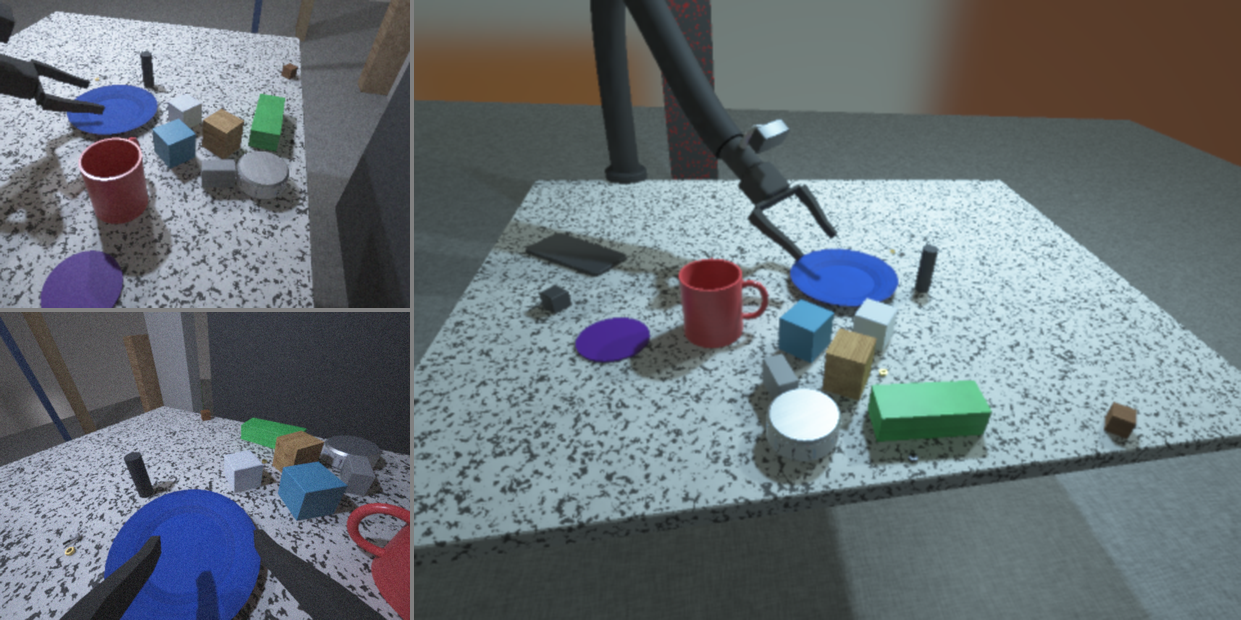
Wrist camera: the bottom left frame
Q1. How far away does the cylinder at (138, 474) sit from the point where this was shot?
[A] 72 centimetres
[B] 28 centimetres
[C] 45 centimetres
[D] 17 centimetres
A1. [B]

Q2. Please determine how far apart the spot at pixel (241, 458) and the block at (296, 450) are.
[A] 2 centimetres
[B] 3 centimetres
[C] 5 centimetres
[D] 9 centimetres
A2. [D]

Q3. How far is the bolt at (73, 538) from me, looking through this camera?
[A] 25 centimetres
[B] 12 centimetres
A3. [A]

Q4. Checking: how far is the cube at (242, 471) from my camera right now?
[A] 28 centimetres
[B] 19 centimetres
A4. [A]

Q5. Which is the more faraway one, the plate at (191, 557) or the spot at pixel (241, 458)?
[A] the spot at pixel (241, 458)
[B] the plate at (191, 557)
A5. [A]

